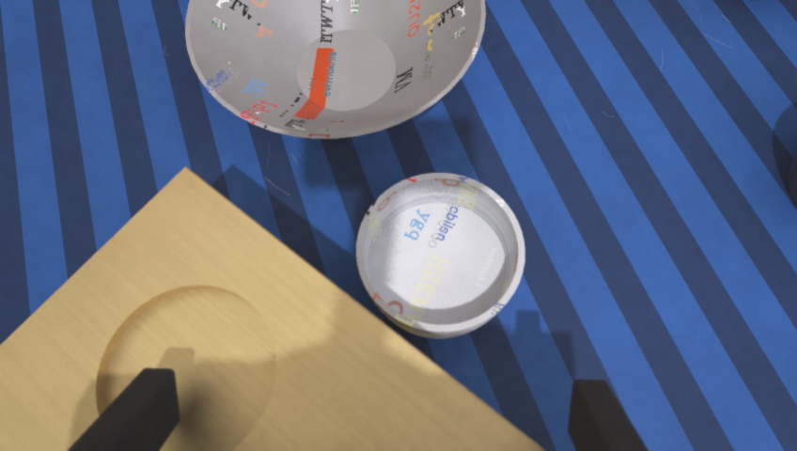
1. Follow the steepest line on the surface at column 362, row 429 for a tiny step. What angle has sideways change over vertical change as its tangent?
90 degrees.
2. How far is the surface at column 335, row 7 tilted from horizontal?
44 degrees.
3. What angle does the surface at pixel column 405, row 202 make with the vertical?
5 degrees.
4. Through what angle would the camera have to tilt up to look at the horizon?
68 degrees.
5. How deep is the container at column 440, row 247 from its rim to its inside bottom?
0.7 inches.
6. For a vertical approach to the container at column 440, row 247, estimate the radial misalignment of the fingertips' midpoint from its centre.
2.1 inches.
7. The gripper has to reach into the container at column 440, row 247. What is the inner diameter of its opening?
2.0 inches.
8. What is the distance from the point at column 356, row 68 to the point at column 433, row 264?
3.8 inches.
